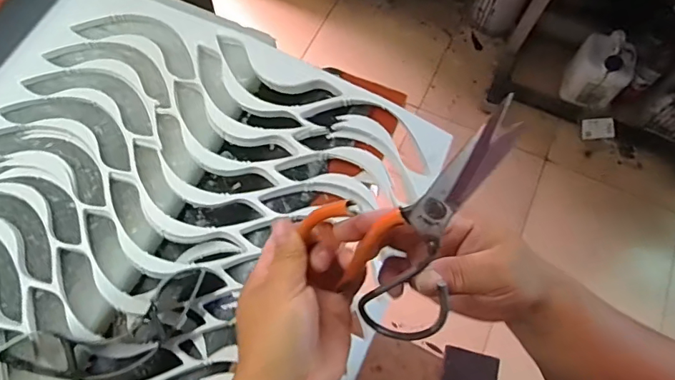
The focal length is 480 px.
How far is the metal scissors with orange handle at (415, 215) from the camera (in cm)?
28.5
